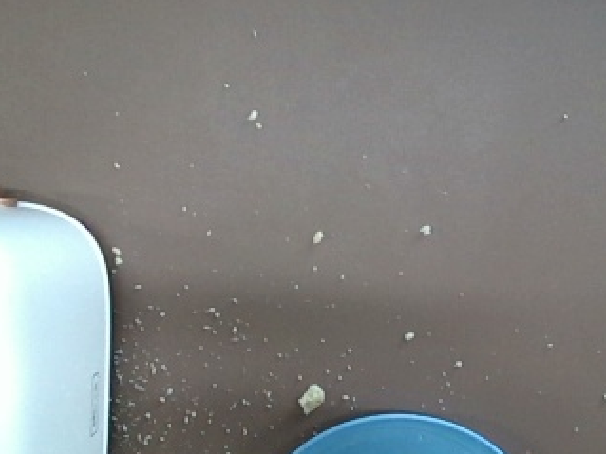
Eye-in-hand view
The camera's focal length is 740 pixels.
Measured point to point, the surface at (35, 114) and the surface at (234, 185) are 0.133 meters apart.
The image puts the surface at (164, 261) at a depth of 0.470 meters.
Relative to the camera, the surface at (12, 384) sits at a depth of 0.321 meters.
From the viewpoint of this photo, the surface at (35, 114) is 0.466 meters away.
